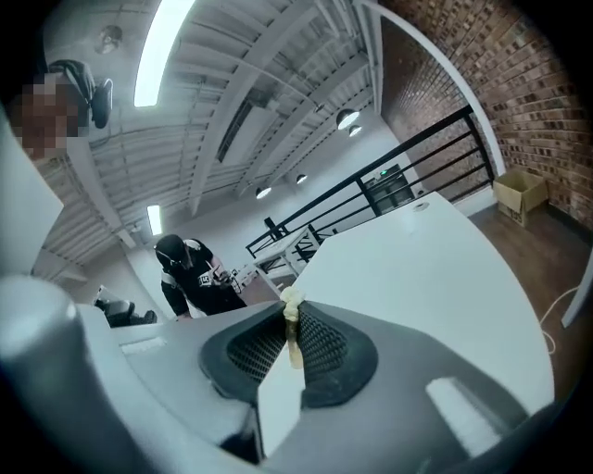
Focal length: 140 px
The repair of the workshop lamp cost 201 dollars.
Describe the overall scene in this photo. A wide fisheye view shows an indoor workspace with a high ceiling, exposed beams, bright lights and a brick wall. A gripper with dark textured pads is in the foreground beside a white table. A person in dark clothing and a cap stands farther back, near a black railing.
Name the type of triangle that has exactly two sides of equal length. A triangle with exactly two equal sides is called an isosceles triangle.
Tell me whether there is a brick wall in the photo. Yes, there is.
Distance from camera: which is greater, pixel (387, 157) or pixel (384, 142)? pixel (384, 142)
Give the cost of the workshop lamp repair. 201 dollars
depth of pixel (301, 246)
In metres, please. 2.67
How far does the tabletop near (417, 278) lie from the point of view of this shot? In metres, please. 0.21
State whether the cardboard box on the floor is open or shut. Open
